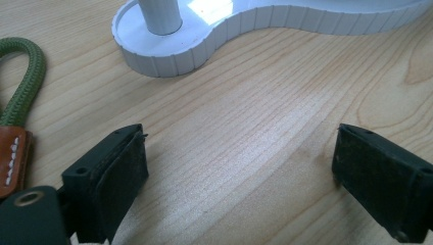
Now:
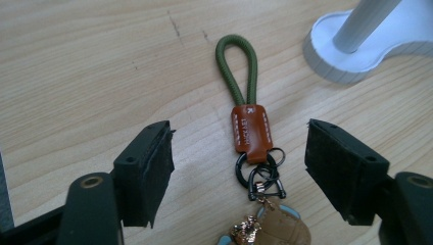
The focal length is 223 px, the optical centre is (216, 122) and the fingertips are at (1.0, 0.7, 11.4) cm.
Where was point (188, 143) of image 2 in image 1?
out of view
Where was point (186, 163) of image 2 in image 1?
out of view
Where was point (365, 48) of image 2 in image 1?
[189, 25]
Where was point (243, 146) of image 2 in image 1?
out of view
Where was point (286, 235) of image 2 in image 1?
out of view
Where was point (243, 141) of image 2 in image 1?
out of view
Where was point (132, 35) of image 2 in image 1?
out of view
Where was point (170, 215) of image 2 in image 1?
out of view
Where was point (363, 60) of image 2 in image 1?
[188, 39]
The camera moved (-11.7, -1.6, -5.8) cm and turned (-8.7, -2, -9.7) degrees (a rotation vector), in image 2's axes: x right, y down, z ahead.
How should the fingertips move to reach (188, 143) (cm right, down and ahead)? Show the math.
In image 1: out of view, so can't triangulate
Depth ≈ 15.7 cm
Right of the camera = (x - centre x) × depth / focal length = (188 - 216) × 15.7 / 223 = -2.0 cm
Down from the camera = (y - centre y) × depth / focal length = (143 - 122) × 15.7 / 223 = 1.5 cm
Offset = (right, down, depth) - fingertips = (-2.0, 1.5, 15.7) - (1.0, 0.7, 11.4) = (-3.0, 0.8, 4.3) cm
Between the fingers? no
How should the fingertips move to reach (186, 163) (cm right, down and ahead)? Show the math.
In image 1: out of view, so can't triangulate
Depth ≈ 15.2 cm
Right of the camera = (x - centre x) × depth / focal length = (186 - 216) × 15.2 / 223 = -2.0 cm
Down from the camera = (y - centre y) × depth / focal length = (163 - 122) × 15.2 / 223 = 2.8 cm
Offset = (right, down, depth) - fingertips = (-2.0, 2.8, 15.2) - (1.0, 0.7, 11.4) = (-3.0, 2.1, 3.8) cm
Between the fingers? no
